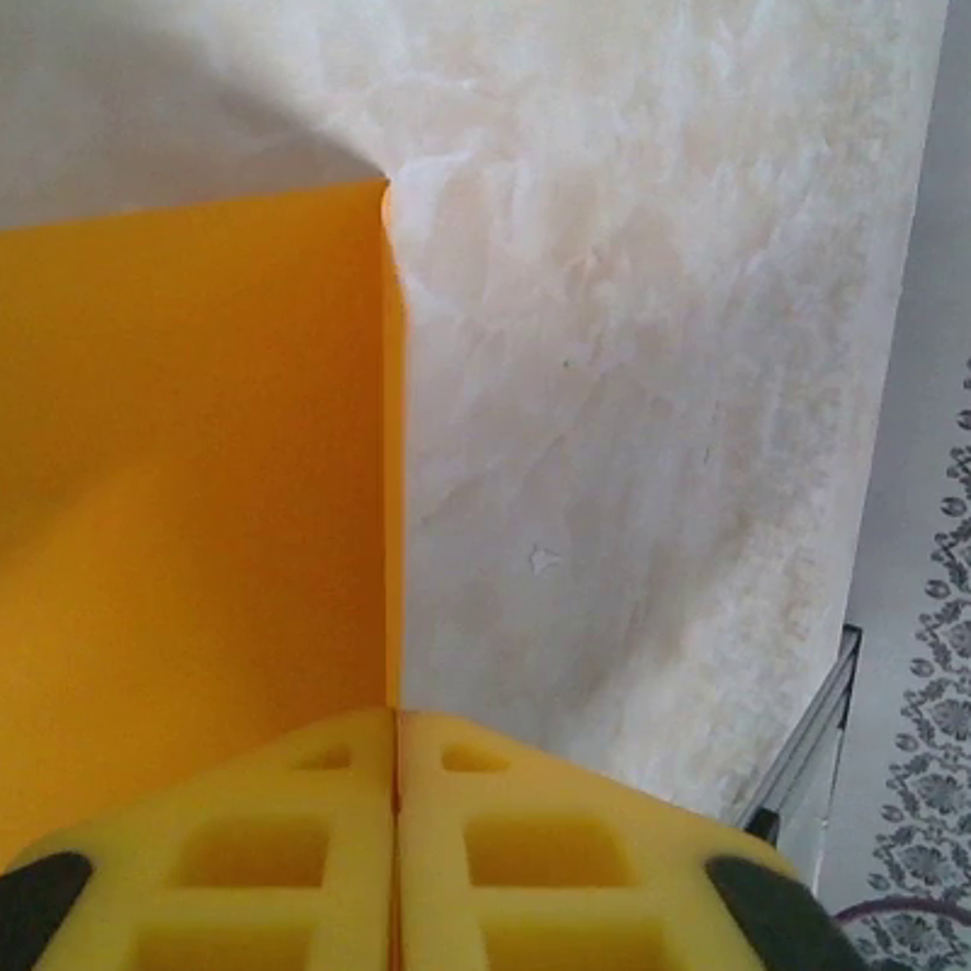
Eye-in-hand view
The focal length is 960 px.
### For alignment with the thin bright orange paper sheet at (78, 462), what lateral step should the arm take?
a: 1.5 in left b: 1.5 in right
a

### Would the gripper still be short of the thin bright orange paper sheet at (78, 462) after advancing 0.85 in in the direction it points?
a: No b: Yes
b

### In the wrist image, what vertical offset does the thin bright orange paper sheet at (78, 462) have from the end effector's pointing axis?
0.6 in up

